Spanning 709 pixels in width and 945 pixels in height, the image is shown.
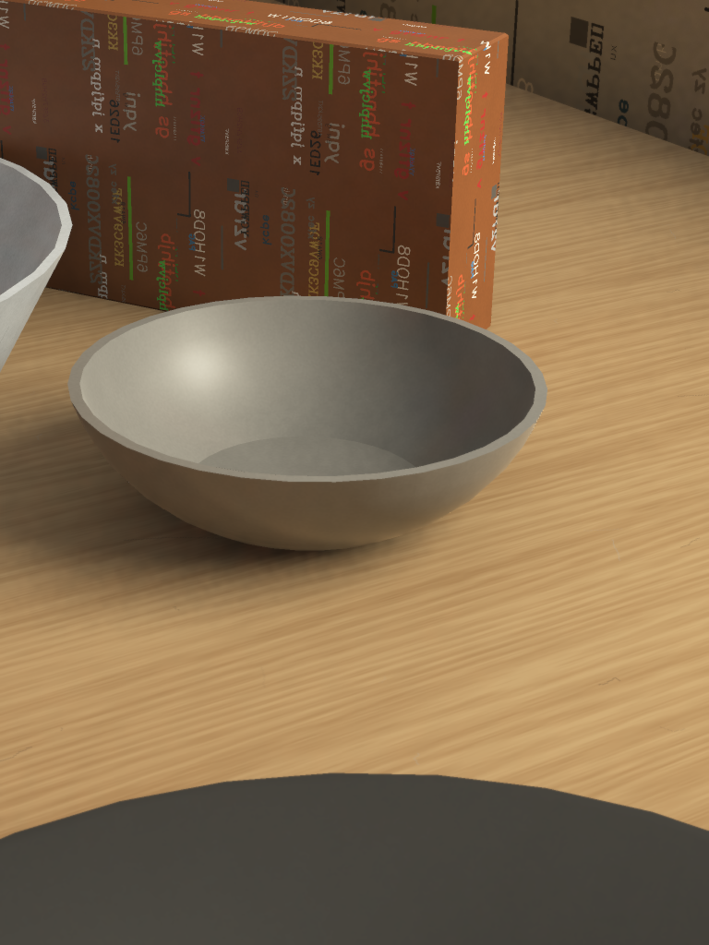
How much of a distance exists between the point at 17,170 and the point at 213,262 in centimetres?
6.8

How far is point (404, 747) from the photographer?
1.269 feet

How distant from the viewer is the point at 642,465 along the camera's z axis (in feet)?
1.686

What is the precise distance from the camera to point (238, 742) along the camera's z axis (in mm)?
387

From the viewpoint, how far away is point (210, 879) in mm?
321

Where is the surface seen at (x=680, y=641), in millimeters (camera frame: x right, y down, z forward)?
(74, 39, 429)

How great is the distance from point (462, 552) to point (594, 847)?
147mm

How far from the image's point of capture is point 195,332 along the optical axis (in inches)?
20.32

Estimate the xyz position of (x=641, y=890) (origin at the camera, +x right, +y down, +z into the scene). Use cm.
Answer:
(4.9, 7.1, 31.9)

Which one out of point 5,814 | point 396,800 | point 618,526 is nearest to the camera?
point 396,800

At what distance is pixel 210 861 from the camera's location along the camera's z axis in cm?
32.3

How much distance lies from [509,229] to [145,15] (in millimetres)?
181

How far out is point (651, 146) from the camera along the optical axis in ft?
2.645

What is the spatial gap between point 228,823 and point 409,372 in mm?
213

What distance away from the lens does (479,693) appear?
0.406 metres

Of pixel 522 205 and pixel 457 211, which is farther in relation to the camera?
pixel 522 205

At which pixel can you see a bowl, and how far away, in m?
(306, 415), 0.519 m
